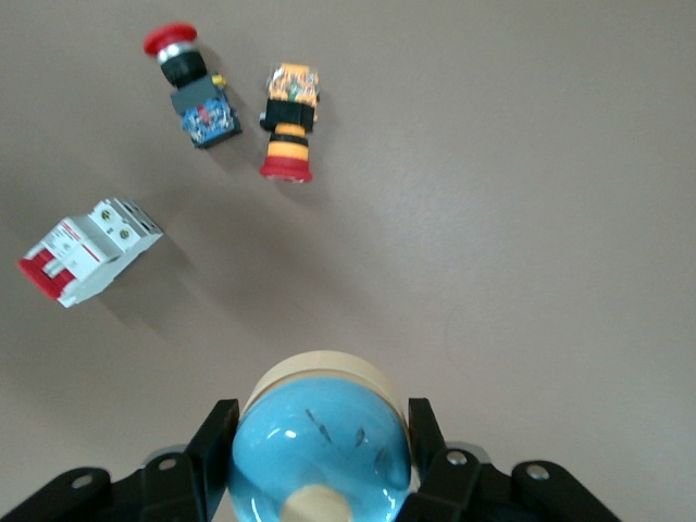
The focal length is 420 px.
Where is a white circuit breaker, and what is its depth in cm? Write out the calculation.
Position in the image: (76, 261)
Edge pixels: (42, 292), (136, 206)
Apparent size = sqrt((136 - 42)**2 + (292 - 206)**2) = 127 px
True size ~ 8.5 cm
Depth = focal length * true size / apparent size = 420 * 8.5 / 127 = 28.1 cm
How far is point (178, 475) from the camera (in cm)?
10.6
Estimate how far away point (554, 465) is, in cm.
10.7
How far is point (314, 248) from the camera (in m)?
0.334
